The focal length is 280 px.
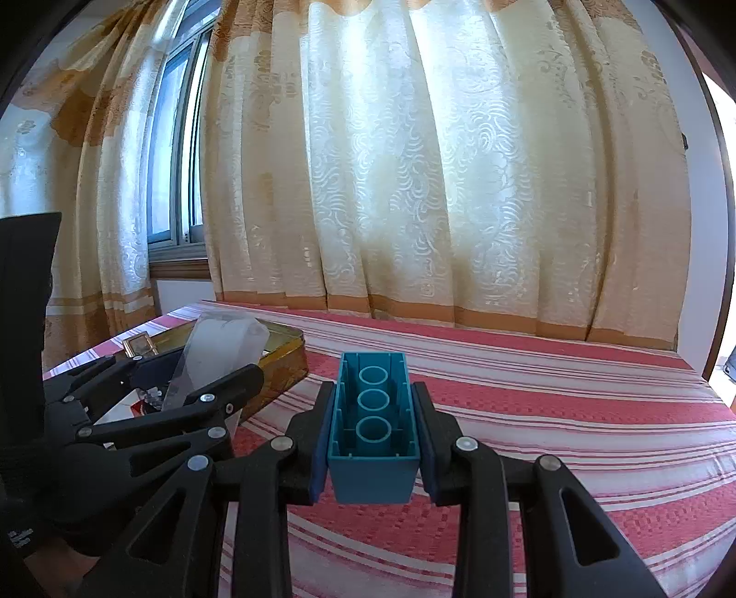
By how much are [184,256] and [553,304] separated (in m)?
1.008

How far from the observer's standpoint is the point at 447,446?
7.6 cm

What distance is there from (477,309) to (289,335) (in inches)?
12.51

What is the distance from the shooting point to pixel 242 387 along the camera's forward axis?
0.132 metres

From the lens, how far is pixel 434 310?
489 millimetres

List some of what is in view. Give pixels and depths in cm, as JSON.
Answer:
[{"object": "teal building brick", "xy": [374, 414], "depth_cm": 10.5}, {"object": "gold tin tray", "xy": [280, 363], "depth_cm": 29.2}]

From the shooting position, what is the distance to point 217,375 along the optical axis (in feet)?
0.460

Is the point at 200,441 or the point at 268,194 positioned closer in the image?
the point at 200,441

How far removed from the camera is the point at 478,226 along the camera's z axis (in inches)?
16.51

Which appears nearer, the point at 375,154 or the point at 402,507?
the point at 402,507

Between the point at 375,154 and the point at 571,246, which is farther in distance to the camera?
the point at 375,154

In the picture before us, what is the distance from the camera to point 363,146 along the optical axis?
46.7cm

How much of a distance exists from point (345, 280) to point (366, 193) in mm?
171

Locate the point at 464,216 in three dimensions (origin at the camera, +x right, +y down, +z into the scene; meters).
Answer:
(0.154, -0.166, 0.428)

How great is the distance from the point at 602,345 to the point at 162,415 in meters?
0.585

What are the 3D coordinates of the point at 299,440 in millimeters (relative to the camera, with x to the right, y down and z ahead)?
(-23, 39, 81)

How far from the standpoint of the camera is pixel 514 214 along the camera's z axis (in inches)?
14.90

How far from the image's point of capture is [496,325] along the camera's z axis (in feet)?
1.519
